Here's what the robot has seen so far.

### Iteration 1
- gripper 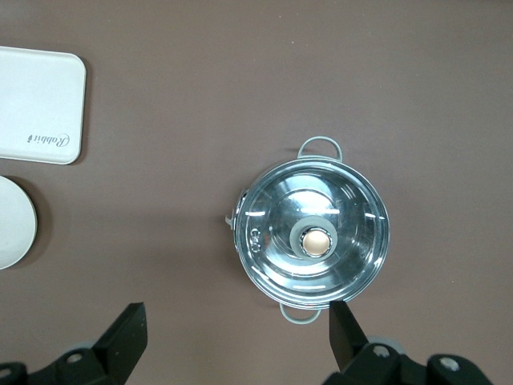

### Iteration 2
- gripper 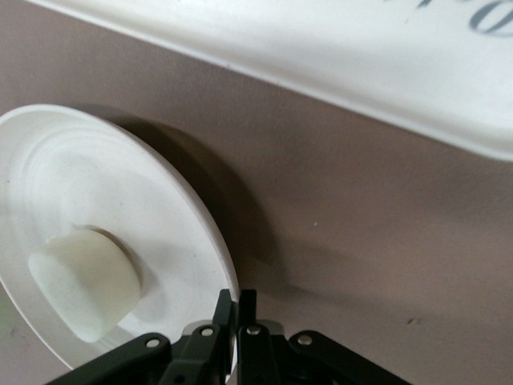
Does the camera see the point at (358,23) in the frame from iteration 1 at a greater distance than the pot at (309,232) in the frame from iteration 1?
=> yes
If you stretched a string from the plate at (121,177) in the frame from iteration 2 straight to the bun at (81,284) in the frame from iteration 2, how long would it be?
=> roughly 2.4 inches
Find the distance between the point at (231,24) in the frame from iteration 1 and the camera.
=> 23.7 inches or so.
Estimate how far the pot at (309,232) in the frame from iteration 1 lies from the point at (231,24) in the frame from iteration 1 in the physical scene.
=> It's about 17.2 inches.
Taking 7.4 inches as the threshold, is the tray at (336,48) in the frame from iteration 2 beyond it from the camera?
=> no
